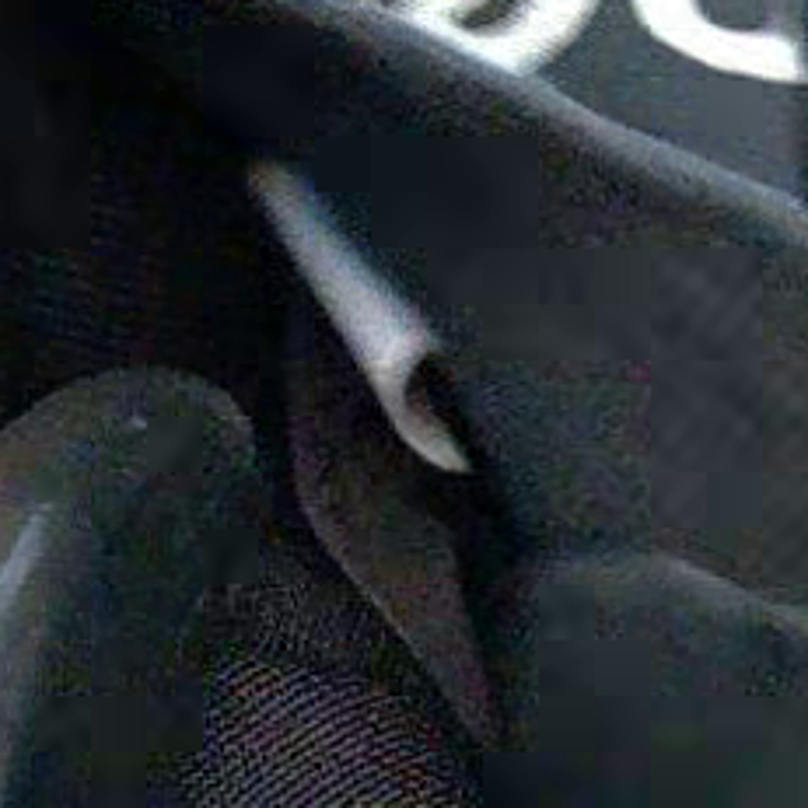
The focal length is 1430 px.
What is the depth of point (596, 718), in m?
0.10
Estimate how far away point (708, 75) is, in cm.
11.1
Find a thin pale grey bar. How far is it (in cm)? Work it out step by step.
Pixel: (362, 320)
Edge pixels: (283, 166), (467, 472)
Size in pixels = sqrt((467 - 283)^2 + (472 - 166)^2) = 357 px
Physical size ≈ 2.6 cm
Distance from the camera = focal length * physical size / size in pixels = 1430 * 2.6 / 357 = 10.4 cm
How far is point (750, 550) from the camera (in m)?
0.09
